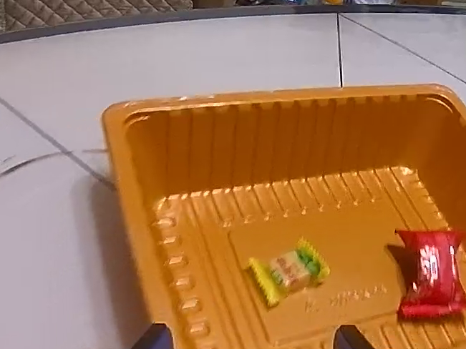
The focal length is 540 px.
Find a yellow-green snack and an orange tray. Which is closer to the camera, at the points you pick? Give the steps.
Yellow-green snack: at (298, 267), depth ~ 33.3 cm
Orange tray: at (223, 181), depth ~ 38.0 cm
Depths: 33.3 < 38.0
Closer to the camera: yellow-green snack
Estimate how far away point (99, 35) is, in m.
0.489
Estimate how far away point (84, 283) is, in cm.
31.5
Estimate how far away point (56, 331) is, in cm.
28.9
